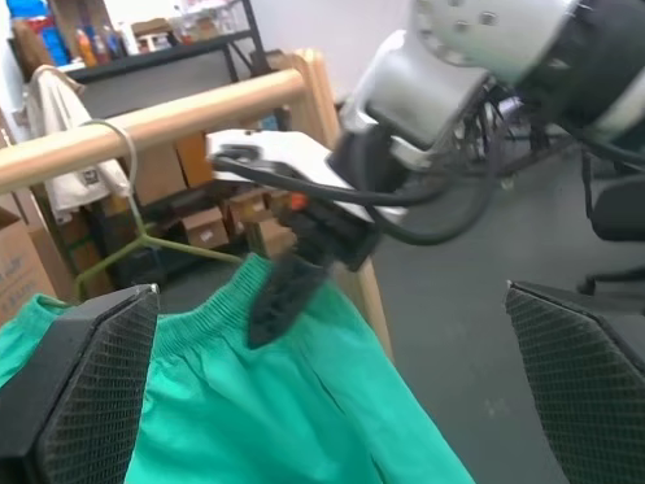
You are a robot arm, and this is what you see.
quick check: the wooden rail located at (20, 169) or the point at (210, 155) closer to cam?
The point at (210, 155)

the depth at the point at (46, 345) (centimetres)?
7.2 centimetres

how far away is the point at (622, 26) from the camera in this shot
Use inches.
9.3 inches

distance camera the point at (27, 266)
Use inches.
43.5 inches

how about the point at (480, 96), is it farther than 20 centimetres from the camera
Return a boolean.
True

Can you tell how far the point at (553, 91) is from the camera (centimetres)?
25.2 centimetres

